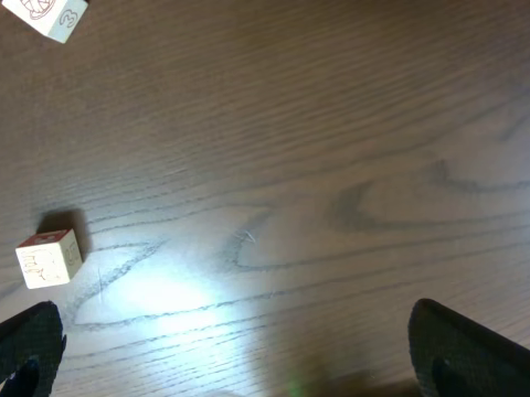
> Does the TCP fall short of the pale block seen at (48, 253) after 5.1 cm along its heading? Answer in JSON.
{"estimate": true}
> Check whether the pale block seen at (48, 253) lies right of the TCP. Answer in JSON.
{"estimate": false}
